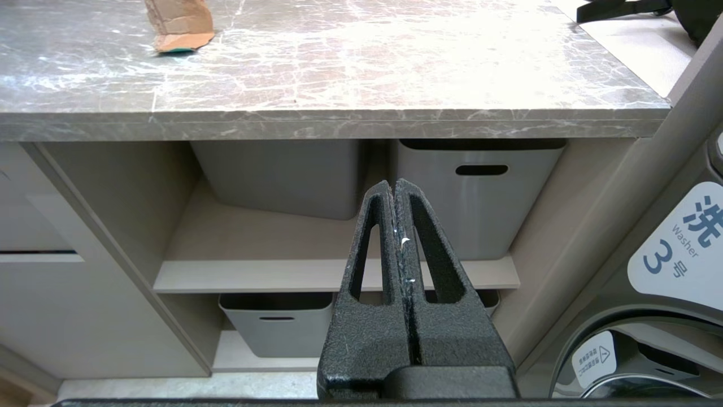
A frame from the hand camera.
Please tell me the depth of the washing machine near (649, 316) as seen from the camera.
a. 22.7 centimetres
b. 41.6 centimetres
b

Please tell me the depth of the scrap near (179, 26) as seen from the camera.
a. 162.0 centimetres
b. 293.2 centimetres
c. 49.5 centimetres
d. 89.5 centimetres
c

Please tell me the depth of pixel (19, 192) as seen from the camera.
a. 49.4 centimetres
b. 82.4 centimetres
a

Please tell me the depth of pixel (233, 338) as seen from the camera.
a. 104.5 centimetres
b. 178.2 centimetres
a

